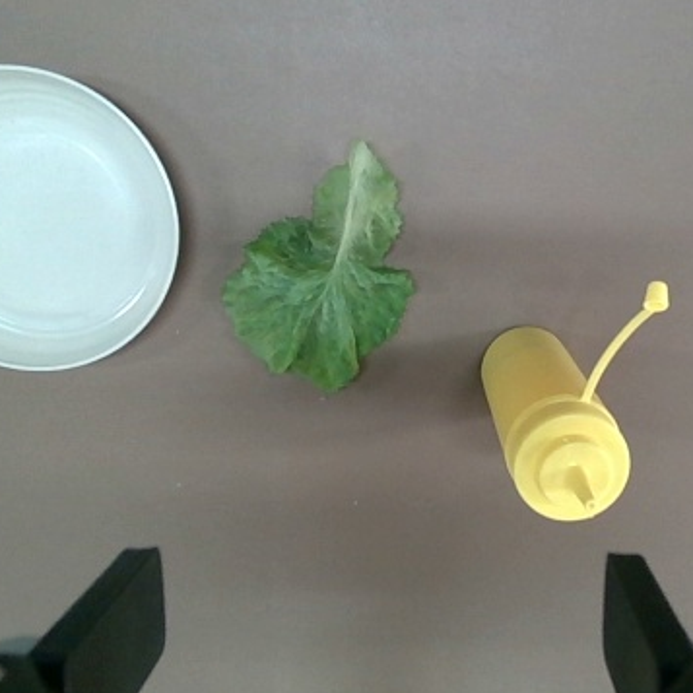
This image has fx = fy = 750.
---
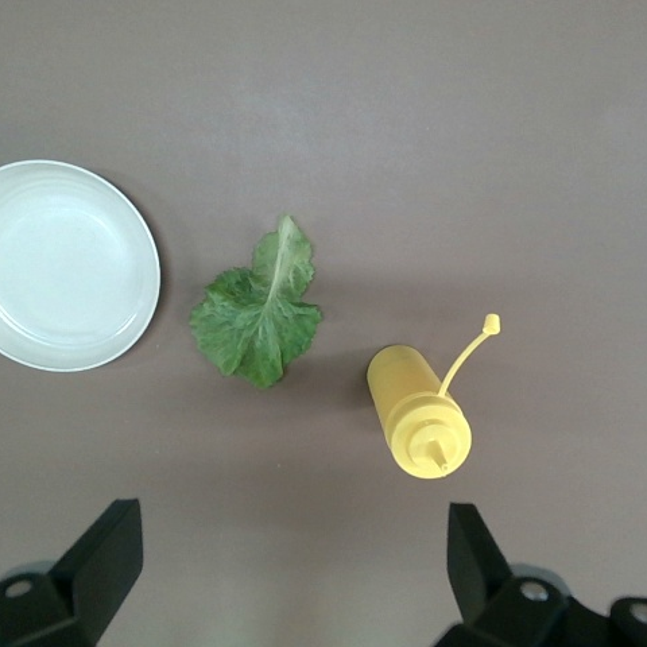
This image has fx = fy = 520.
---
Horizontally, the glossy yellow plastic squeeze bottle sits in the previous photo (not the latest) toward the right.
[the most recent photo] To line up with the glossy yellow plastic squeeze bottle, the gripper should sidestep right.
